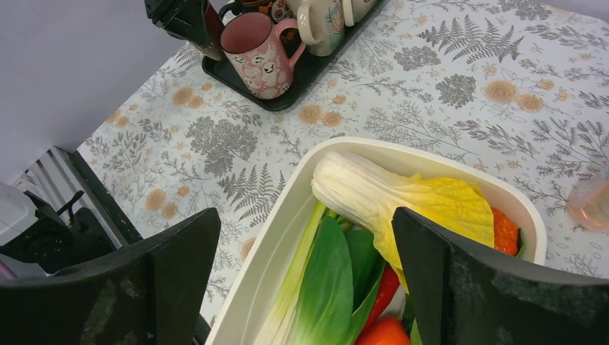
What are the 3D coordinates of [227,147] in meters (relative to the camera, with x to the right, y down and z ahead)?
(-0.139, -0.049, 0.539)

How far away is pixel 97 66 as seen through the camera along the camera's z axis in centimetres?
64.5

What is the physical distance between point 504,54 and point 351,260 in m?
0.403

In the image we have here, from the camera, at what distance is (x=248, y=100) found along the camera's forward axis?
22.45 inches

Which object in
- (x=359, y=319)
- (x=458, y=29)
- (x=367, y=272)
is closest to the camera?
(x=359, y=319)

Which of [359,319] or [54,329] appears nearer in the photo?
[54,329]

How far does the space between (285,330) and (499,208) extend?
0.898ft

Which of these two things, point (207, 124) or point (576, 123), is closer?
point (576, 123)

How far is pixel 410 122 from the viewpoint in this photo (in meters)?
0.467

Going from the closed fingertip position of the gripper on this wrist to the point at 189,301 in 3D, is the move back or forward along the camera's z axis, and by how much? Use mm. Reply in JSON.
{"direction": "back", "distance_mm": 36}

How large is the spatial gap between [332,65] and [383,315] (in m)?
0.410

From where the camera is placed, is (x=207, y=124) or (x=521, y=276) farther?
(x=207, y=124)

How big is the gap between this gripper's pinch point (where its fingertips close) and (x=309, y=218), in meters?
0.281

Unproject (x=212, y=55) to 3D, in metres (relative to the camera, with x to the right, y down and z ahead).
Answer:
(-0.162, -0.204, 0.525)

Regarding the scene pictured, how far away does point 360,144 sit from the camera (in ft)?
1.259

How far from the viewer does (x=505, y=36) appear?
0.485 metres

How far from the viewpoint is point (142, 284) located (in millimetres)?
82

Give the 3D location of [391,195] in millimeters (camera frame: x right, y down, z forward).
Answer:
(90, 21, 336)

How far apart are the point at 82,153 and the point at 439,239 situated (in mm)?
739

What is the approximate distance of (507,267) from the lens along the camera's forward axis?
0.247 ft

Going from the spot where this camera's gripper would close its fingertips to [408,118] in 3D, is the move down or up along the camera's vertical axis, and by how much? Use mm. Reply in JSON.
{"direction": "up", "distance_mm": 106}

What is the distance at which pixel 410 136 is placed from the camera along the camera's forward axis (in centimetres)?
45.8

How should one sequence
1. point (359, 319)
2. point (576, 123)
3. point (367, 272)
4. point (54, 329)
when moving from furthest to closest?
point (576, 123) → point (367, 272) → point (359, 319) → point (54, 329)

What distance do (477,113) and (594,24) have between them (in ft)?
0.728

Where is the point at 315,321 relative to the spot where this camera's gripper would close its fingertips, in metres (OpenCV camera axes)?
(0.009, 0.128, 0.163)

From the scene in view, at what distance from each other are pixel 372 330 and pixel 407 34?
0.472 m

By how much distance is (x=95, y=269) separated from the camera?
0.077 m
